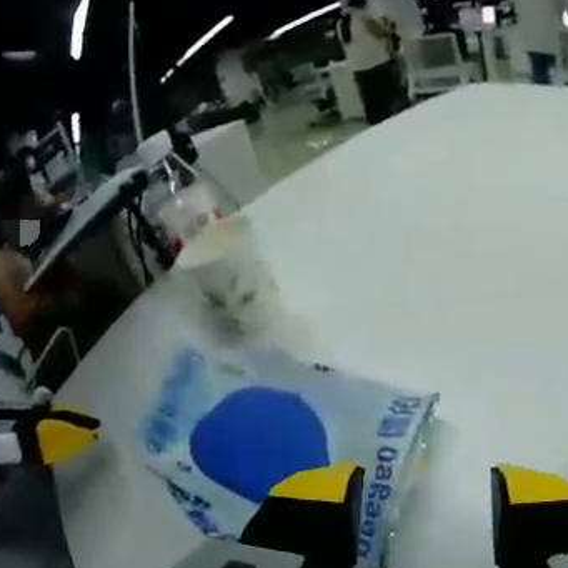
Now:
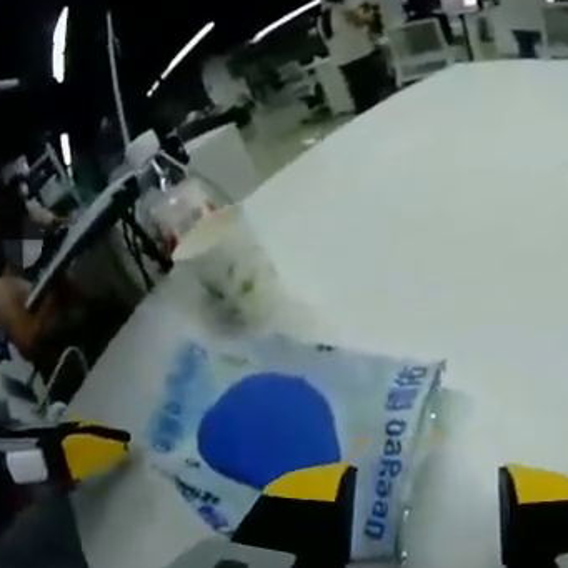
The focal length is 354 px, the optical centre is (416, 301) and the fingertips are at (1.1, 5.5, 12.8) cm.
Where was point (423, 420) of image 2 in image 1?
[414, 449]
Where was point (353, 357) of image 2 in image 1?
[350, 380]
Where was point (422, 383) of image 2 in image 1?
[415, 413]
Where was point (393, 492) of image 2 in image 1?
[382, 513]
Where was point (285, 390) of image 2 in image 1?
[280, 406]
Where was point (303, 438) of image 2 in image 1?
[296, 454]
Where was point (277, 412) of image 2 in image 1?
[271, 426]
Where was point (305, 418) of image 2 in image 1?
[298, 435]
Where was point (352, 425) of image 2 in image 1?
[344, 447]
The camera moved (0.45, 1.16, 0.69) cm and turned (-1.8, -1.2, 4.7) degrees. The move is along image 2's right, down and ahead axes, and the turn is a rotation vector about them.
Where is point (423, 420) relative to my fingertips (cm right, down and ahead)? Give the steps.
In image 1: (414, 449)
Lens distortion: too large to triangulate
Depth ≈ 15.3 cm
Right of the camera ≈ 0.3 cm
Down from the camera ≈ 5.4 cm
Offset = (right, down, depth) − fingertips = (0.3, 5.4, 15.3) − (1.1, 5.5, 12.8) = (-0.8, -0.1, 2.5) cm
Between the fingers? no
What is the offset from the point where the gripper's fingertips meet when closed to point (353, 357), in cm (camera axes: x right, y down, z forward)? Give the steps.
In image 1: (350, 380)
Lens distortion: too large to triangulate
Depth ≈ 20.2 cm
Right of the camera = (x − centre x) × depth / focal length = (353 − 416) × 20.2 / 354 = -3.6 cm
Down from the camera = (y − centre y) × depth / focal length = (357 − 301) × 20.2 / 354 = 3.2 cm
Offset = (right, down, depth) − fingertips = (-3.6, 3.2, 20.2) − (1.1, 5.5, 12.8) = (-4.7, -2.3, 7.4) cm
Between the fingers? no
